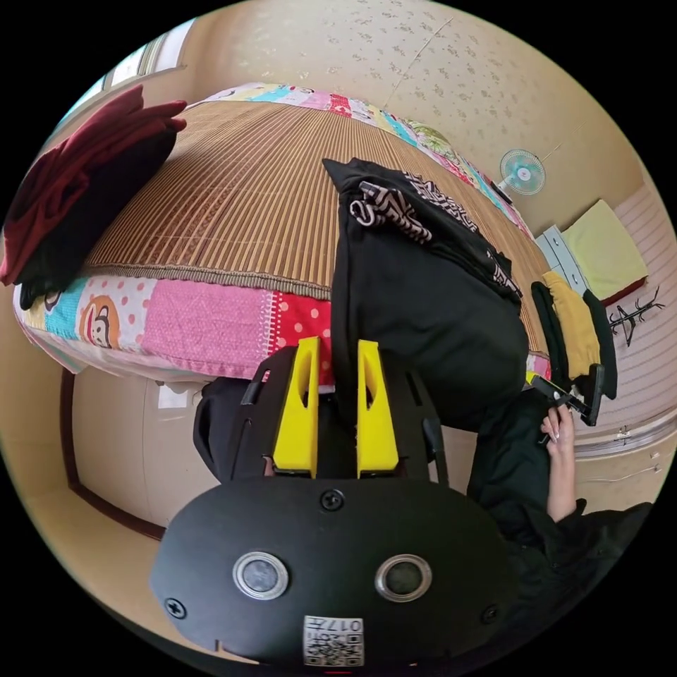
### Tell me how far it is between the spot at (316, 211) and the spot at (354, 240). I need it in mm. Digits only.
83

### Tell me how far it is between the spot at (335, 393) and the spot at (254, 363). I need it in mm. Digits only.
100

### Tell me how far it is between the spot at (373, 187) and the spot at (356, 298). I need it in mm. Digits only.
175

### is the spot at (520, 309) more distant from the lens than the spot at (354, 240)
Reply YES or NO.
YES

### How do the spot at (316, 211) and the spot at (254, 363) compare, which is closer to the camera?
spot at (254, 363)

